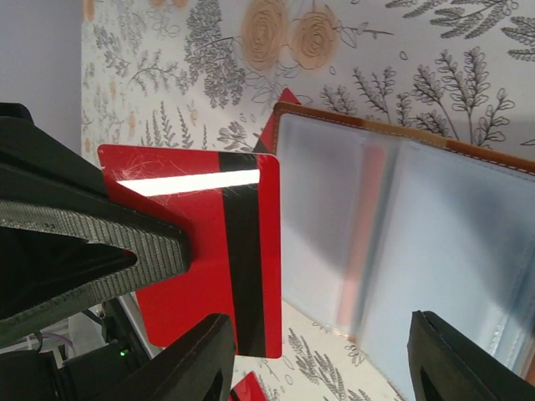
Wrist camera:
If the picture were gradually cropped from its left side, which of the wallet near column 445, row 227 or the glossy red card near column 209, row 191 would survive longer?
the wallet
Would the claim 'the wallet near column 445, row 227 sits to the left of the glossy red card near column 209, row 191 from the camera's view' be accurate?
no
